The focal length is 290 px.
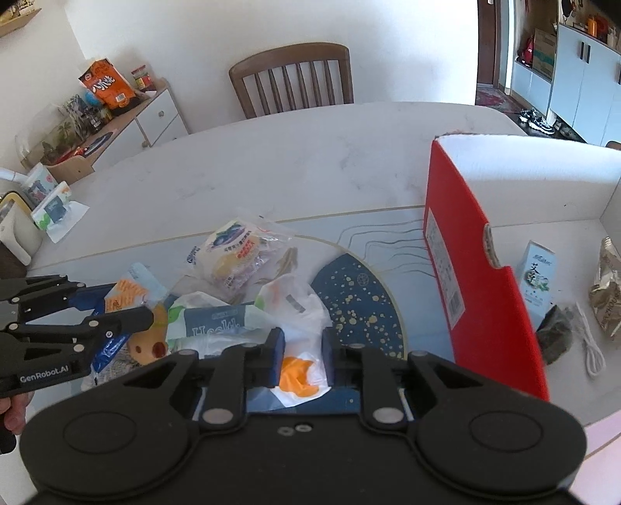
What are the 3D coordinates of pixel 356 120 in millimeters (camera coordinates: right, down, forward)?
(86, -238, 428)

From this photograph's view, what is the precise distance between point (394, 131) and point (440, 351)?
333 millimetres

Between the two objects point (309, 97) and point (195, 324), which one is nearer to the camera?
point (195, 324)

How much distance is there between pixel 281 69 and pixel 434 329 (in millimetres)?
1078

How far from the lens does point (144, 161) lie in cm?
51.7

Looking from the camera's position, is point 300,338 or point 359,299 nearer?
point 300,338

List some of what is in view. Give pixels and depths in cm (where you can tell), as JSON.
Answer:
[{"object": "small carton", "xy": [538, 272], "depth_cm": 18.0}, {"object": "foil packet", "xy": [607, 288]}, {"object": "white cable", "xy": [590, 346]}, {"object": "red box", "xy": [477, 272], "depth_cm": 14.9}, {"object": "round blue mat", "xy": [357, 295], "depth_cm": 24.7}]

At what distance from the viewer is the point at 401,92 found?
0.975 m

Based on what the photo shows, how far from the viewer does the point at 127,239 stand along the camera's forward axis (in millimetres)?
367

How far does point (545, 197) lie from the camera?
21.4 centimetres

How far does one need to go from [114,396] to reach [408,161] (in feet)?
1.252

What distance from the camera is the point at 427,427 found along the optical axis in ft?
0.160

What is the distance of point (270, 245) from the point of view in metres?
0.274

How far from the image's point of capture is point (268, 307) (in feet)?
0.480

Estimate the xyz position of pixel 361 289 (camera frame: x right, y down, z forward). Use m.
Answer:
(0.050, 0.021, 0.249)

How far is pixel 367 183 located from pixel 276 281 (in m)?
0.220

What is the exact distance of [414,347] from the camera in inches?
8.25

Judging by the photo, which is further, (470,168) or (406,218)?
(406,218)
